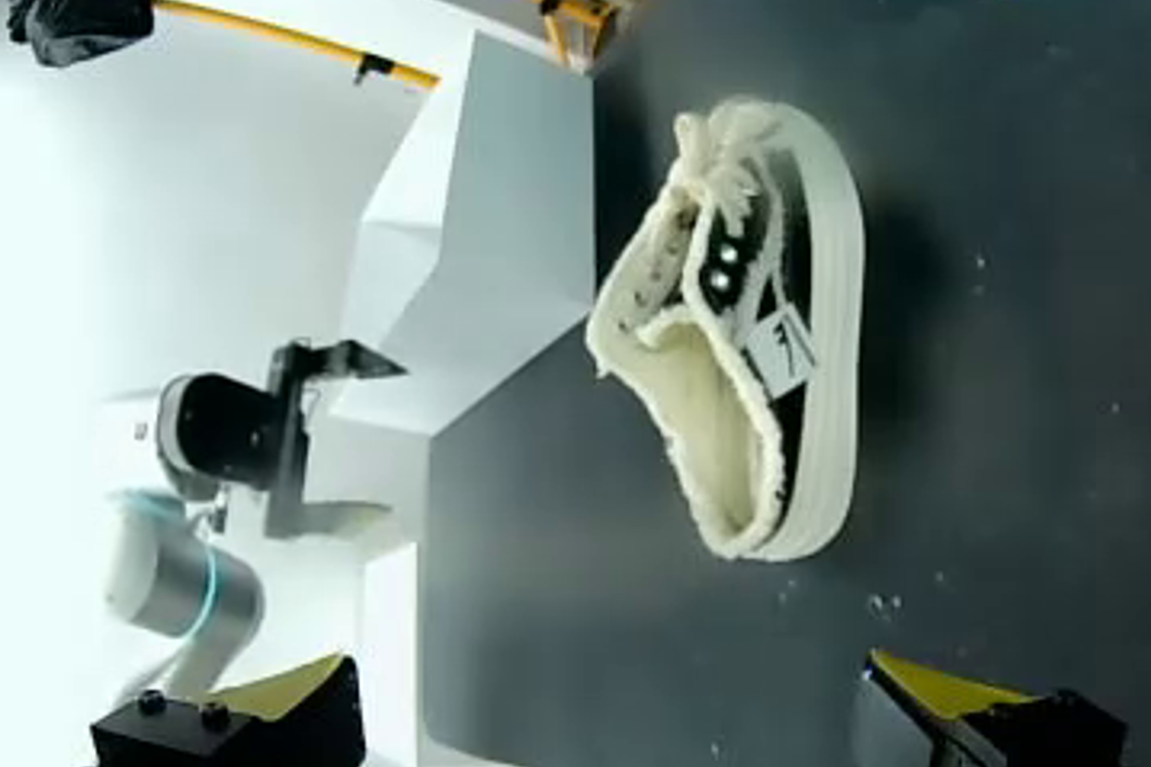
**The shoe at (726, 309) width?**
13.9 cm

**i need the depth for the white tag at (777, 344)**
30.0 cm

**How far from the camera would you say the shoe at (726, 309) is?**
29.2 cm

